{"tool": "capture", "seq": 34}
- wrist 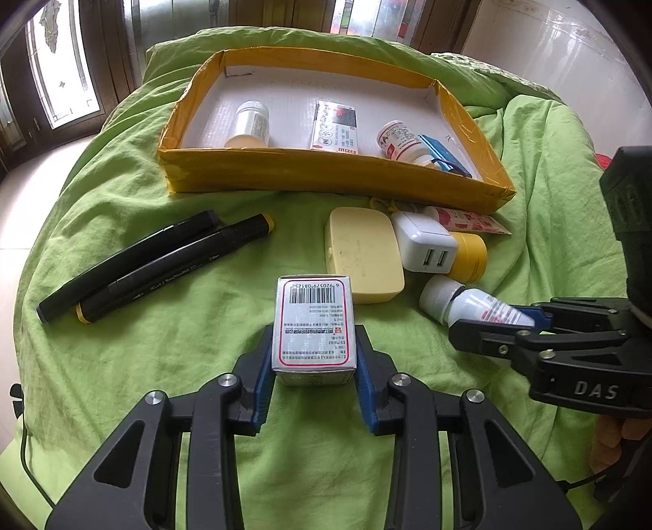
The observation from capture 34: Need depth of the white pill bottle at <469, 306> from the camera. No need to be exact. 13 cm
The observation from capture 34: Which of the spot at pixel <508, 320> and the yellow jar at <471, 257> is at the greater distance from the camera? The yellow jar at <471, 257>
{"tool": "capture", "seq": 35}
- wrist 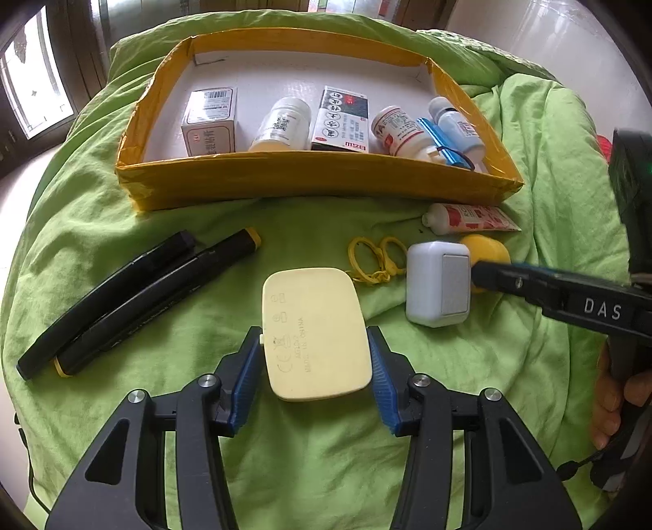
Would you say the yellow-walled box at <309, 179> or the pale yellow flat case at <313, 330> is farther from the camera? The yellow-walled box
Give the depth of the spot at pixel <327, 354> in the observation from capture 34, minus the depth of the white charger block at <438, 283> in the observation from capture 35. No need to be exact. -3 cm
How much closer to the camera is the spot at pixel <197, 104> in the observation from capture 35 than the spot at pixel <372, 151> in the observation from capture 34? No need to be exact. 9 cm
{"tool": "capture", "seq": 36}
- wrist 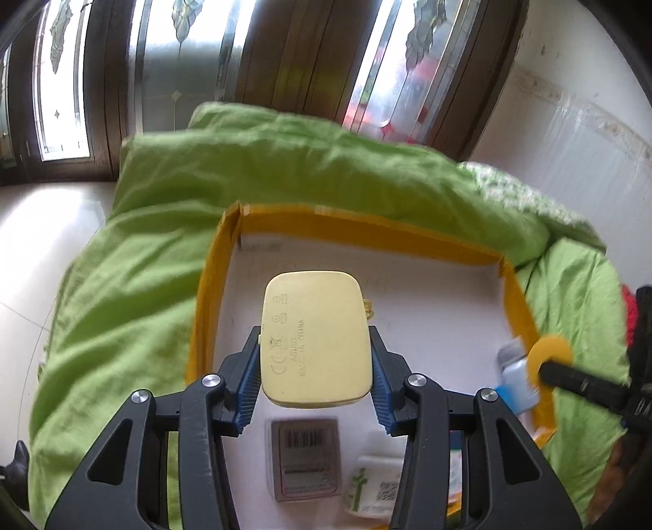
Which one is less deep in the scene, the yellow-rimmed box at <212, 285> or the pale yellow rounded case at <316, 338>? The pale yellow rounded case
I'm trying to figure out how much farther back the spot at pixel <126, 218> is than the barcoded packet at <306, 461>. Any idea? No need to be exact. 8 cm
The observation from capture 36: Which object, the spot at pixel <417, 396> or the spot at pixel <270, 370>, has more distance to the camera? The spot at pixel <270, 370>
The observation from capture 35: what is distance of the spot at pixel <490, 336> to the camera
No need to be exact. 14 cm
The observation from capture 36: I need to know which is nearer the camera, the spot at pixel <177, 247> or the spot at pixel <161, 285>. The spot at pixel <161, 285>
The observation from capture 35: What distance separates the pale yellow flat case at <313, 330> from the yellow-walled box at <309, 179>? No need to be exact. 8 cm
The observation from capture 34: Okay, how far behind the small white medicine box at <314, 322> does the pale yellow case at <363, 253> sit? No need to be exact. 5 cm
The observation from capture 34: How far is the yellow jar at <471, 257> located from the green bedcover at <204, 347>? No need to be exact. 18 cm
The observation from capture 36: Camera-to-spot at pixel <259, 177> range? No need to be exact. 23 cm
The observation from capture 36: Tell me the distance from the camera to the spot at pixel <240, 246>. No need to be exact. 20 cm
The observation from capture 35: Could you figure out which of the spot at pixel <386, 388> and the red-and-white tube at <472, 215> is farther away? The red-and-white tube at <472, 215>
